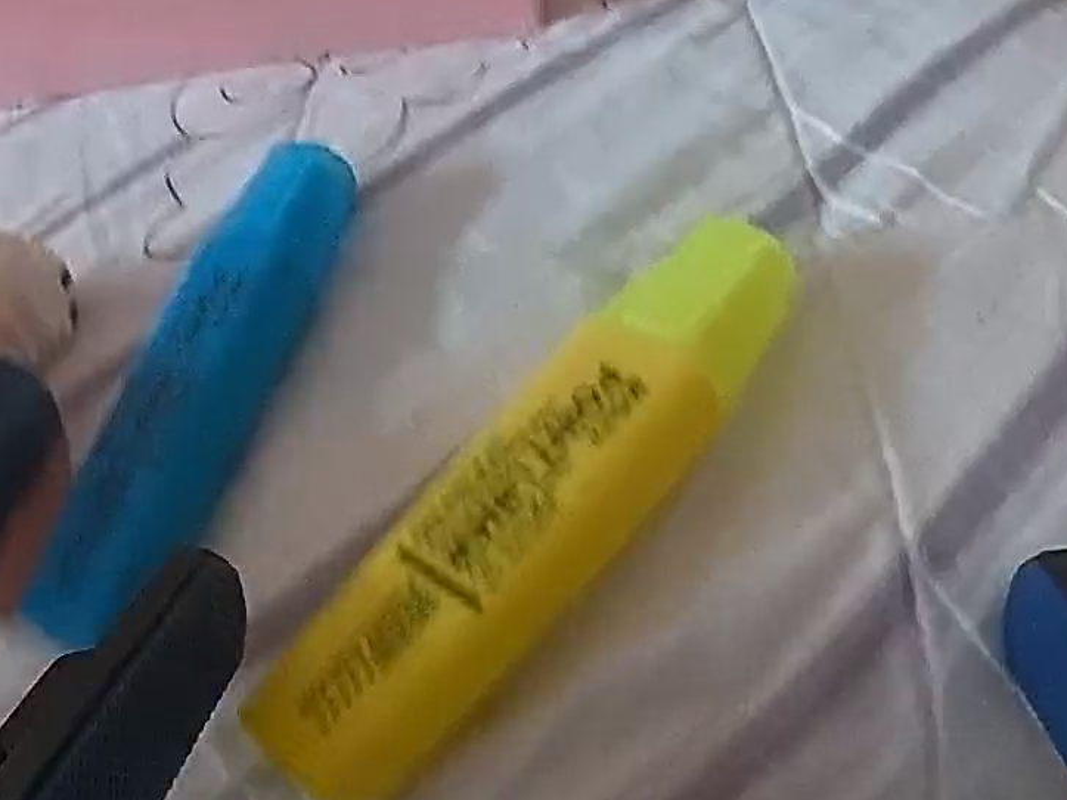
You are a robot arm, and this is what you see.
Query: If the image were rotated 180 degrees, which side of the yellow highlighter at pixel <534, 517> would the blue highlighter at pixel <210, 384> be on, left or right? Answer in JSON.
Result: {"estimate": "right"}
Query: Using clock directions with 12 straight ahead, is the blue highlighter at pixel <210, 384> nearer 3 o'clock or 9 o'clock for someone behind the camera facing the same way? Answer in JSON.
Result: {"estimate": "9 o'clock"}
